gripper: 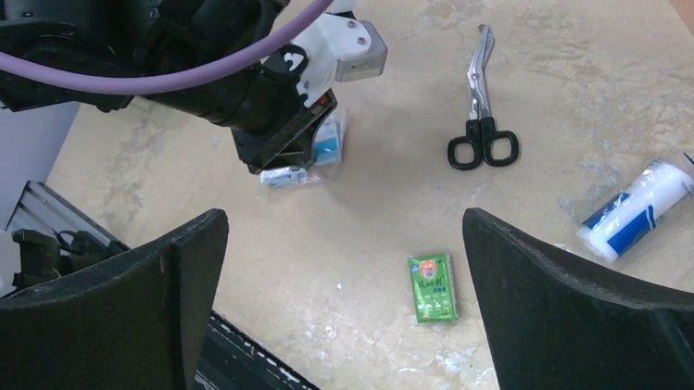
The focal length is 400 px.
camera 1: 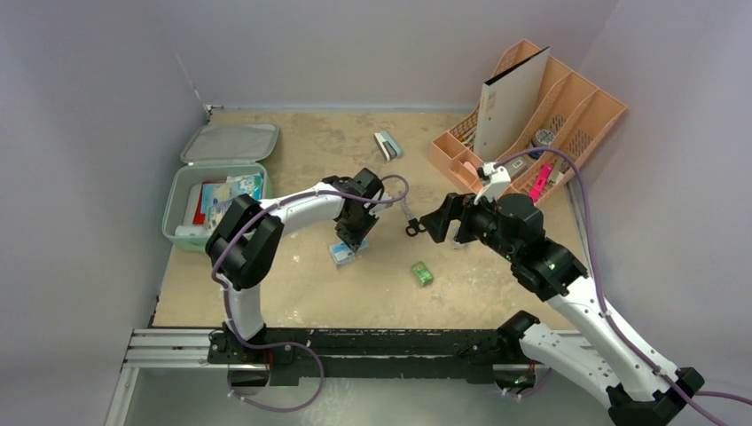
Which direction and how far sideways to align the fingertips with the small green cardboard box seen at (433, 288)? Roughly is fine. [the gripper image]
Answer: 3 in to the right
